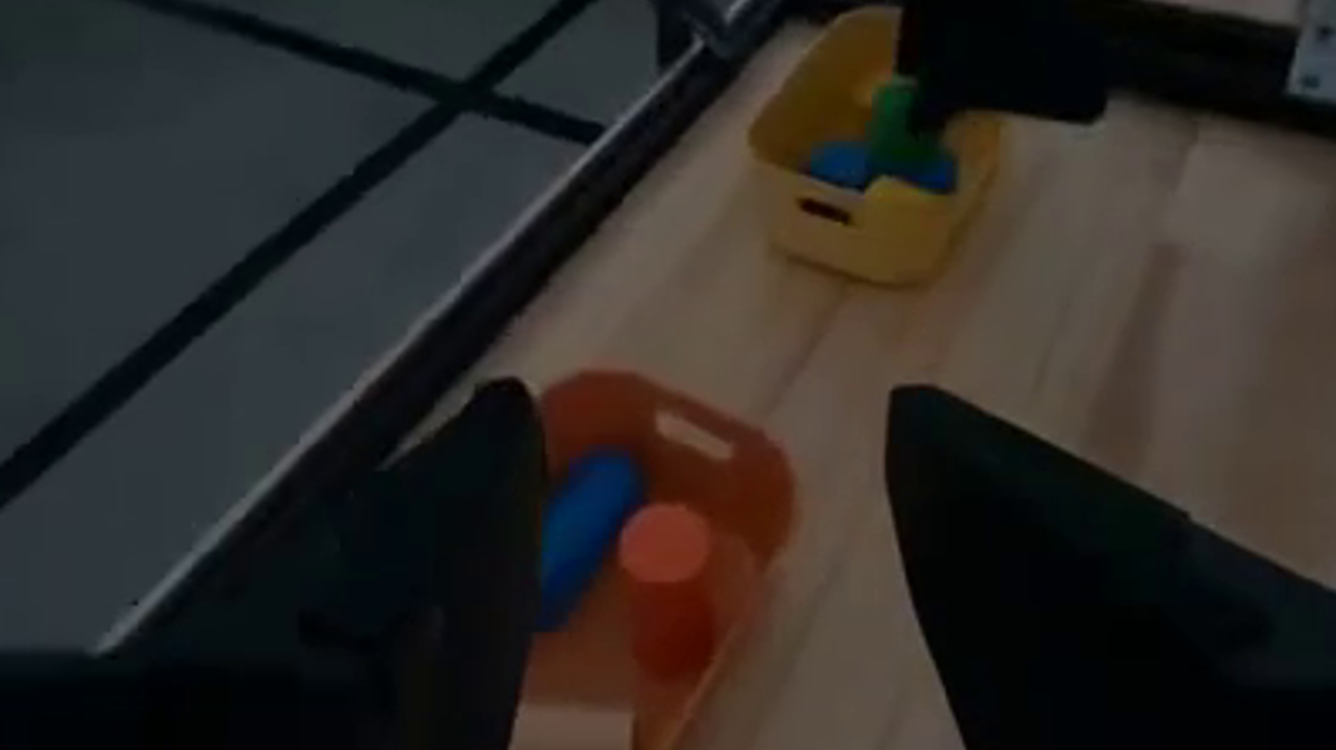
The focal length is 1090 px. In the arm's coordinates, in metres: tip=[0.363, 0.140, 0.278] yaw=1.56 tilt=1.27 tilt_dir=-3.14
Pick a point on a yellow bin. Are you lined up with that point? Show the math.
Yellow bin: pixel (880, 230)
Spot straight below the gripper: below the image
Error right in the image ≈ 0.088 m
Error up in the image ≈ 0.321 m
Image right, in the arm's axes = (cos(yaw), sin(yaw)) = (cos(1.56), sin(1.56)) = (0.011, 1.000)
Image up, in the arm's axes = (-sin(yaw), cos(yaw)) = (-1.000, 0.011)
Move = error right * image right + error up * image up = 0.088 * (0.011, 1.000) + 0.321 * (-1.000, 0.011) = (-0.320, 0.092) m
Goal = tip + move = (0.363, 0.140) + (-0.320, 0.092) = (0.043, 0.232) m
Length of the move = sqrt((-0.320)^2 + 0.092^2) = 0.333 m
Lined up (within 0.02 m)? 0.333 >= 0.02, so no
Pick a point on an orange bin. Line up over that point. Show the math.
Orange bin: pixel (715, 462)
Spot straight below the gripper: below the image
Error right in the image ≈ 0.006 m
Error up in the image ≈ 0.196 m
Image right, in the arm's axes = (cos(yaw), sin(yaw)) = (cos(1.56), sin(1.56)) = (0.011, 1.000)
Image up, in the arm's axes = (-sin(yaw), cos(yaw)) = (-1.000, 0.011)
Move = error right * image right + error up * image up = 0.006 * (0.011, 1.000) + 0.196 * (-1.000, 0.011) = (-0.196, 0.008) m
Goal = tip + move = (0.363, 0.140) + (-0.196, 0.008) = (0.167, 0.148) m
Length of the move = sqrt((-0.196)^2 + 0.008^2) = 0.196 m
Lined up before moving (within 0.02 m)? 0.196 >= 0.02, so no
